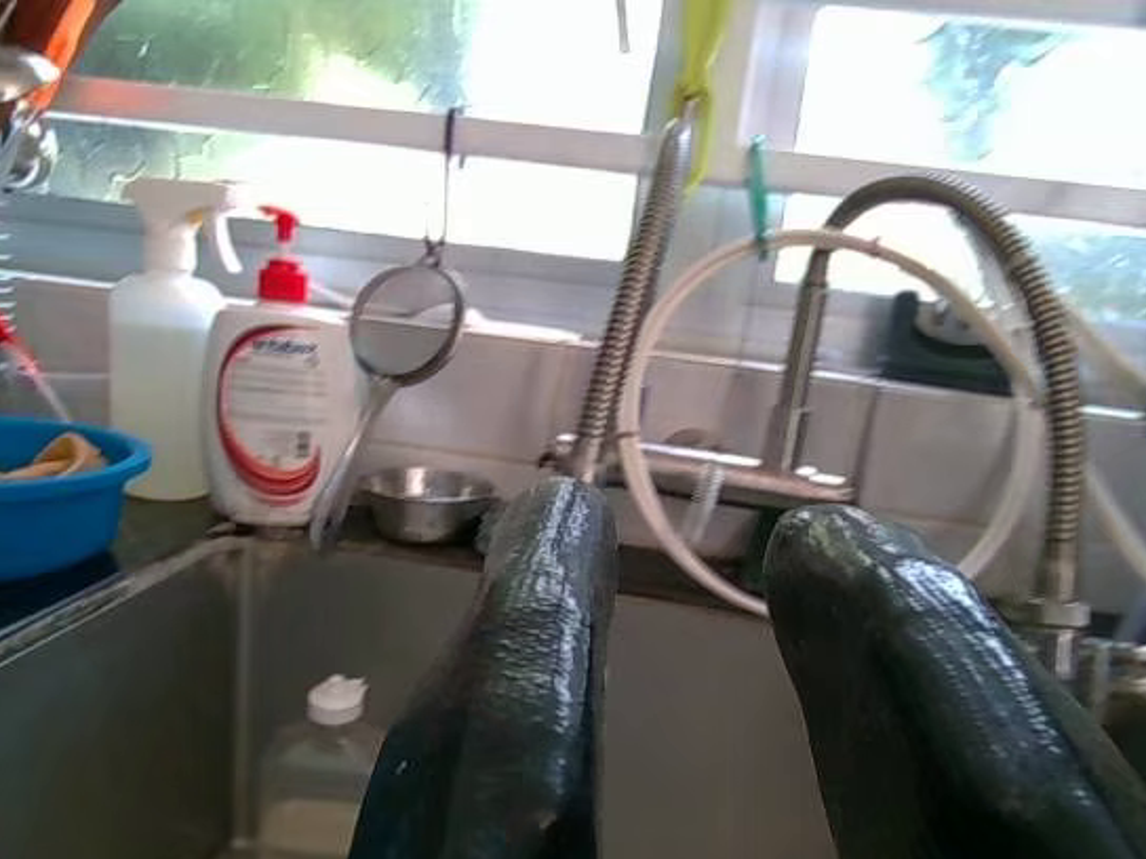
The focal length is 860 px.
Bucketing x into two bins where bin 0 is the right half, which does the bottle at (317,763) fall in, column 1 or column 0?
Column 1.
Swinging the camera right or left: which one points it more away from the bottle at (317,763)?
Right.
